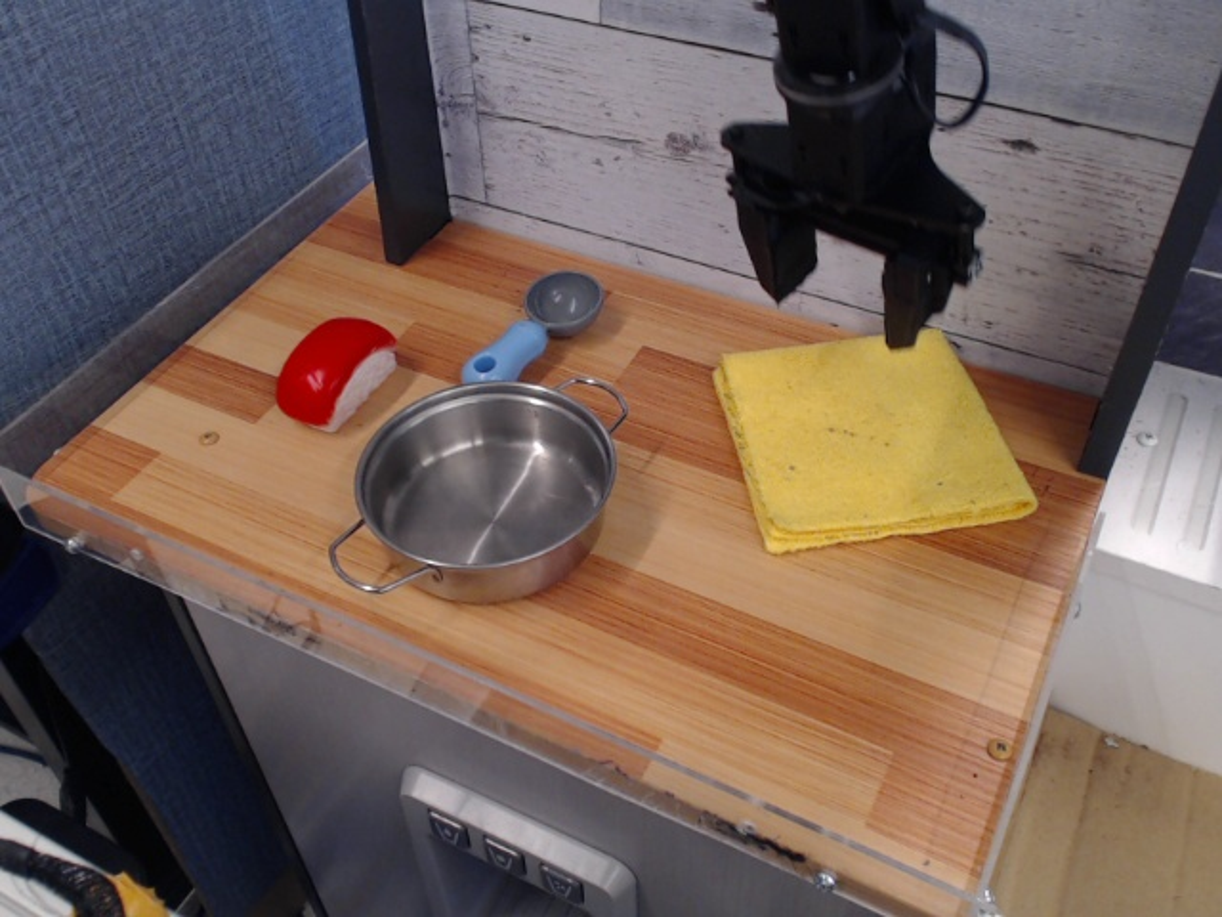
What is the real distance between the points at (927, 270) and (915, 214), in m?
0.02
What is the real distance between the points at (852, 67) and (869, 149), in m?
0.03
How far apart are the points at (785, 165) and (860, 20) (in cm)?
7.6
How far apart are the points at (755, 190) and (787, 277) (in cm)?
4.6
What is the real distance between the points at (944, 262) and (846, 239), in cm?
4.0
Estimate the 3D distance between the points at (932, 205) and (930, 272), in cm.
2.3
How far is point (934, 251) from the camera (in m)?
0.38
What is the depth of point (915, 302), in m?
0.40
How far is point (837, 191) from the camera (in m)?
0.39
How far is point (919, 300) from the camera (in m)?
0.40
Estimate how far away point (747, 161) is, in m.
0.43
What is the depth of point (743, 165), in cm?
42.7
